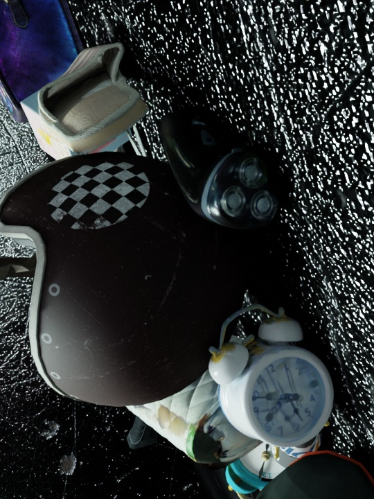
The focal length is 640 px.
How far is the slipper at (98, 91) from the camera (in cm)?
65.4
